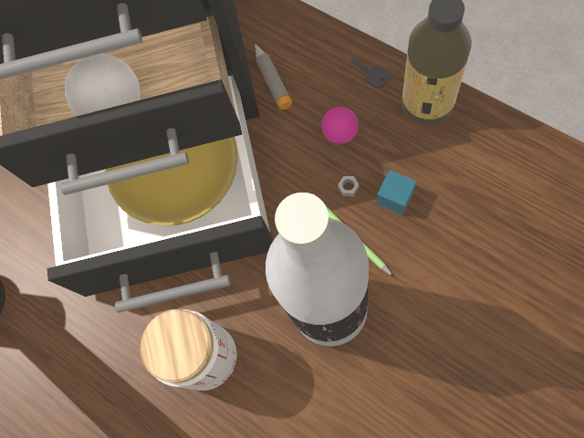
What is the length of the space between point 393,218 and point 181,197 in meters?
0.228

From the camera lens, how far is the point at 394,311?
62.0cm

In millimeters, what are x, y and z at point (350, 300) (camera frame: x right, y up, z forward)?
(42, -58, 438)

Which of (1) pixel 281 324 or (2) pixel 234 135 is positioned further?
(1) pixel 281 324

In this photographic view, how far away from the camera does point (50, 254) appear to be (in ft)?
2.234

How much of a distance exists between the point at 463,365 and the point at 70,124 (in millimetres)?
421

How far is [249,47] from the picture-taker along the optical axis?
73.4 centimetres

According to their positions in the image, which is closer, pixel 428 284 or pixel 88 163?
pixel 88 163

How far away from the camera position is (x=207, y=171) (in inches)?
26.48

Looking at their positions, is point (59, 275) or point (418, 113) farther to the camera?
point (418, 113)

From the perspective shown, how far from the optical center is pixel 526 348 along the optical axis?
596mm

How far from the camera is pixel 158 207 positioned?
2.170ft

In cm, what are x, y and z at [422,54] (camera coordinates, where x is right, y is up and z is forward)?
(11.9, 15.1, 56.7)

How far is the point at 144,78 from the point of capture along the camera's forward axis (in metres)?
0.611

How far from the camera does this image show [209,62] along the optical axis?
531 millimetres

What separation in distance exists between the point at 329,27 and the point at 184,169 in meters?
0.242

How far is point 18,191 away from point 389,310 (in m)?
0.439
